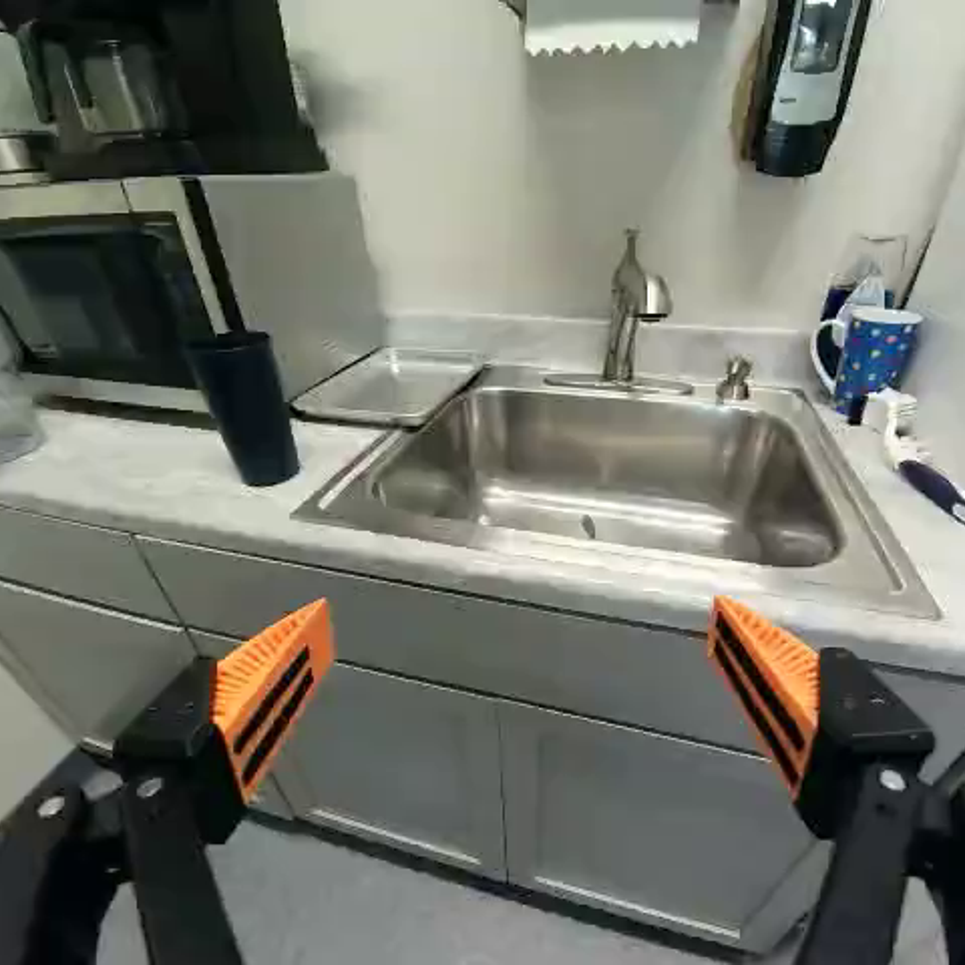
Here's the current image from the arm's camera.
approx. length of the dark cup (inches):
7.0
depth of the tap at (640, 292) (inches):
23.7
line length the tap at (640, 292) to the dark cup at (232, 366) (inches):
19.0
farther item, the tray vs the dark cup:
tray
